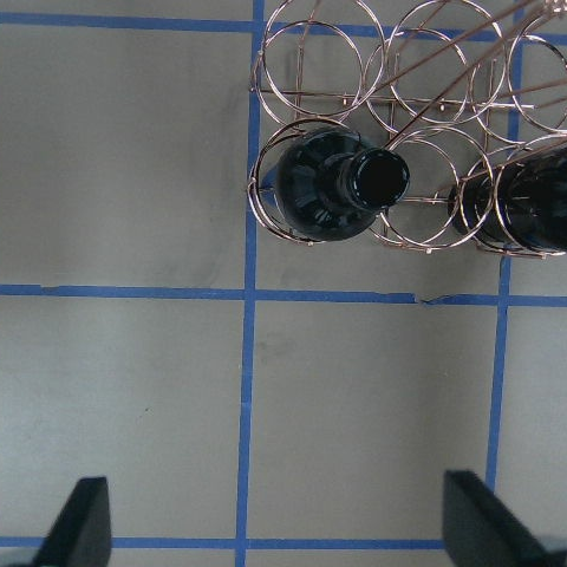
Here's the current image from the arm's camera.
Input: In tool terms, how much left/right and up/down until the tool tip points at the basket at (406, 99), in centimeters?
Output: 14.5 cm right / 19.3 cm up
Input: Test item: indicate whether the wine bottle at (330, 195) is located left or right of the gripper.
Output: right
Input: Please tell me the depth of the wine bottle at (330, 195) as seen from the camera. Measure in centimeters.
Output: 28.9 cm
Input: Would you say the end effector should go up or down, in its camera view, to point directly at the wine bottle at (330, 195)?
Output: up
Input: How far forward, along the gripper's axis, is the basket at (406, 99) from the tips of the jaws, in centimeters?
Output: 35.1 cm
